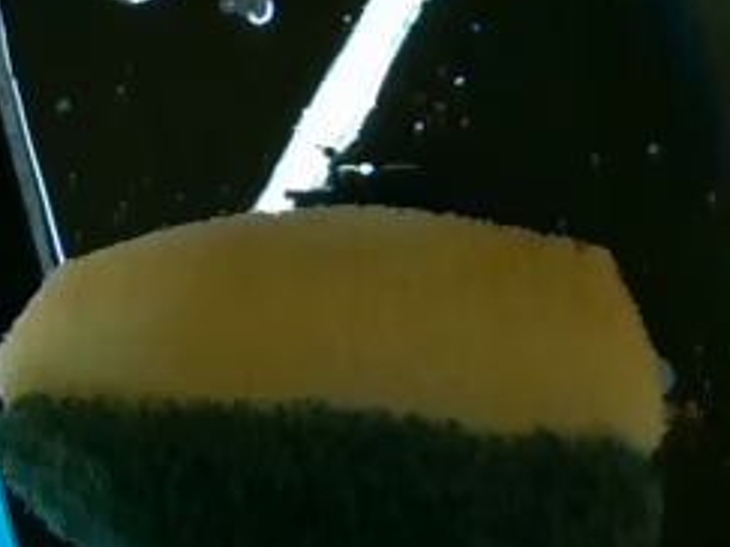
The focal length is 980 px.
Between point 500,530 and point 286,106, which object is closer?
point 500,530

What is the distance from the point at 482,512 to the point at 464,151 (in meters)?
0.141

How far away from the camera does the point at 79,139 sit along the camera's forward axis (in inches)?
7.97

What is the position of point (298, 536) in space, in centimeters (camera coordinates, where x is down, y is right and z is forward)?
(1.9, -0.5, 7.0)

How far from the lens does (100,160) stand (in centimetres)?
20.3

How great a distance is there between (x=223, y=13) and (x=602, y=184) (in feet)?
0.280

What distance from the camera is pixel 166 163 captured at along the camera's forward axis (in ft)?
0.666

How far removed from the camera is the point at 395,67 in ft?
0.665

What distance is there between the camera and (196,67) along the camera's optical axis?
0.663 ft

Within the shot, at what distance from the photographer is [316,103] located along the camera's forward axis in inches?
7.99

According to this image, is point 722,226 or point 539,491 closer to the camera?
point 539,491

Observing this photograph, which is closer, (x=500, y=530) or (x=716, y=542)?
(x=500, y=530)

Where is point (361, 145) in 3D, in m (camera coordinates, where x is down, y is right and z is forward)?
(-0.026, -0.001, 0.204)

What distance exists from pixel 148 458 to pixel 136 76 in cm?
14.6

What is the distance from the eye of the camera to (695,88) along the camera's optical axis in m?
0.203

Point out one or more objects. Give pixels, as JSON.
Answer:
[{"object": "yellow-and-green sponge", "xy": [331, 422]}]

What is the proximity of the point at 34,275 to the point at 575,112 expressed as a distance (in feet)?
0.382

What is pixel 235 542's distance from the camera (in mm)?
70
